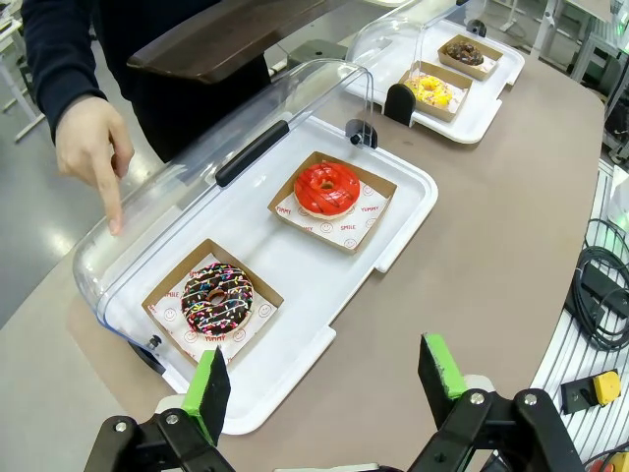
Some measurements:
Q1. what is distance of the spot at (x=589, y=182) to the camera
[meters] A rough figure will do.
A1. about 0.54 meters

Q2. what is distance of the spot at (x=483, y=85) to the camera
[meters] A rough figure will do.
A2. about 0.67 meters

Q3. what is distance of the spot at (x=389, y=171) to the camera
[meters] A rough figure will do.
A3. about 0.54 meters

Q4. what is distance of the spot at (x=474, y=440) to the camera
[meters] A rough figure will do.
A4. about 0.08 meters

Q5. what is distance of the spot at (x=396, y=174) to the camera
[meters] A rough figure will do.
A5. about 0.53 meters

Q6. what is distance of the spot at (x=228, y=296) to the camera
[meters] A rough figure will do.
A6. about 0.42 meters

